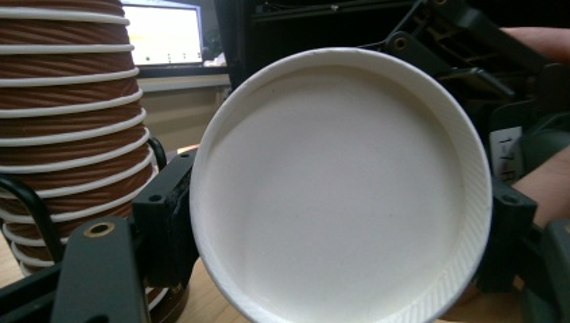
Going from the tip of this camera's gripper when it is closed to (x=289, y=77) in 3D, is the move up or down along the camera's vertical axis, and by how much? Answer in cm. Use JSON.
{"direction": "up", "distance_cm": 3.0}

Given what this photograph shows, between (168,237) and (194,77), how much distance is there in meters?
1.771

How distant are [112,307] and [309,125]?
2.33 inches

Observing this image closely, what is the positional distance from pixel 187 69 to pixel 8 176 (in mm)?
1648

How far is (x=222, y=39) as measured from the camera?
1541mm

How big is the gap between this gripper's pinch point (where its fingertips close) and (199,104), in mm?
1809

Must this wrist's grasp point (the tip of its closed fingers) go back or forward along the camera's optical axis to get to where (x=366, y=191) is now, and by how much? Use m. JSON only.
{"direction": "back", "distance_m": 0.035}

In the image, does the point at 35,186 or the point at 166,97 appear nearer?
the point at 35,186

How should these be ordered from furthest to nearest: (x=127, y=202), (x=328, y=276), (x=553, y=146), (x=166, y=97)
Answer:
(x=166, y=97) → (x=127, y=202) → (x=553, y=146) → (x=328, y=276)

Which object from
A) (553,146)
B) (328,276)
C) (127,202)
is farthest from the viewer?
(127,202)

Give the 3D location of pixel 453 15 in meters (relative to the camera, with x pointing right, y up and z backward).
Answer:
(0.061, 0.053, -0.105)

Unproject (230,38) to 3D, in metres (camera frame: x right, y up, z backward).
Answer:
(-0.288, 0.654, -1.542)

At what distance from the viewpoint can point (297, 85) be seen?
8.0cm

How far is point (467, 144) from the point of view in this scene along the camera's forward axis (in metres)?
0.072

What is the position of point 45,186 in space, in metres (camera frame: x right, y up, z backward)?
(-0.120, -0.012, -0.145)

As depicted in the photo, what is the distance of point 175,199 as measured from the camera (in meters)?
0.074

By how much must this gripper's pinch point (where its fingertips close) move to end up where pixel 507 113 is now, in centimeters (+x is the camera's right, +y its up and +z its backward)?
(7.9, 2.7, -0.2)

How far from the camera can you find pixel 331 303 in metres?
0.073

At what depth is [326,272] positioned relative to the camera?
7.6cm

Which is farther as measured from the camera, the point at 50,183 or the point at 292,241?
the point at 50,183

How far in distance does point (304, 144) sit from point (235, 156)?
19mm

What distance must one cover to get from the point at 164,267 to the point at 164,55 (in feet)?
6.985

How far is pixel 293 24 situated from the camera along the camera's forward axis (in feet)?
4.330

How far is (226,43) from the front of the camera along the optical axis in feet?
5.084

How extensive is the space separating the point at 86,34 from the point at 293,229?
0.140m

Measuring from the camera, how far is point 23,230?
155 mm

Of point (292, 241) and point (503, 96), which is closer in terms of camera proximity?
point (292, 241)
